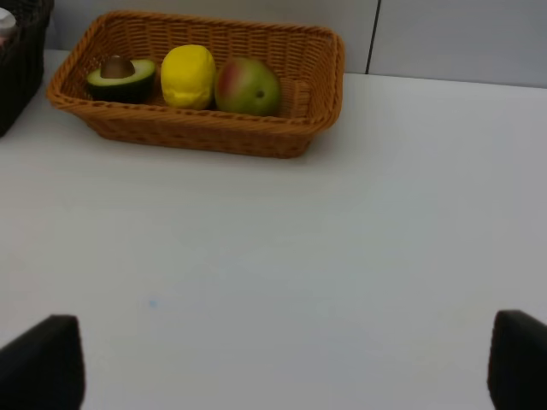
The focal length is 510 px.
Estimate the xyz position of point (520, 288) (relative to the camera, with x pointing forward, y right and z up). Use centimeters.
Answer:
(42.3, 20.3, -6.5)

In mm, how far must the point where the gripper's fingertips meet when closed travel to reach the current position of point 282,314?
287

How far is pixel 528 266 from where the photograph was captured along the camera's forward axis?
43.8 cm

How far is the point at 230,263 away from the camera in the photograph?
43.8 centimetres

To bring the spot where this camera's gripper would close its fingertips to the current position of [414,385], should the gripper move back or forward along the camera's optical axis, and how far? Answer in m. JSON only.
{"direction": "forward", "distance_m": 0.244}

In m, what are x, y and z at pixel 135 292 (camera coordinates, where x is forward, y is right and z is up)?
(0.415, -0.109, -0.068)

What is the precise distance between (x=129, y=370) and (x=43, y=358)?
28.7cm

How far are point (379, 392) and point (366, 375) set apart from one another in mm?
14

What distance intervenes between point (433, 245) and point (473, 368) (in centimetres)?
11.5

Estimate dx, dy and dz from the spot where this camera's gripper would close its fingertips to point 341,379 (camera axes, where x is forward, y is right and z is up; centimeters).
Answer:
(24.5, 4.5, -9.0)

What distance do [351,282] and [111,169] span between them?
0.870ft

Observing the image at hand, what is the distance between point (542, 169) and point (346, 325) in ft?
0.93

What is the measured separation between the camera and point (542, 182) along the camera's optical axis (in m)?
0.51

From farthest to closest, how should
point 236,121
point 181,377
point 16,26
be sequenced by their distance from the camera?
point 16,26, point 236,121, point 181,377

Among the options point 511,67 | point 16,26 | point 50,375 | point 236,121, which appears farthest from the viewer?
point 511,67

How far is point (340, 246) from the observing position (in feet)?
1.48

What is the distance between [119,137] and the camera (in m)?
0.54

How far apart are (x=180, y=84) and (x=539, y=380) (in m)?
0.47

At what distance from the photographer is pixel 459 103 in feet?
2.00

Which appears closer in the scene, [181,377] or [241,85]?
[181,377]

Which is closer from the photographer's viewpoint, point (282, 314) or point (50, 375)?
point (50, 375)

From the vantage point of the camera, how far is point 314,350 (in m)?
0.38

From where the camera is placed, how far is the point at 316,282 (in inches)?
16.70

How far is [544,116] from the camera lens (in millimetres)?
593

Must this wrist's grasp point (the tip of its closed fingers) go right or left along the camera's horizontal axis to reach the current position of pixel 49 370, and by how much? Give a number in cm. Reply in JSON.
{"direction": "left", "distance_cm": 4.8}

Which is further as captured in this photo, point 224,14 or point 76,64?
point 224,14

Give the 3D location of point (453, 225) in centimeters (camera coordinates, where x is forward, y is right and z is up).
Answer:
(47.1, 16.5, -1.6)
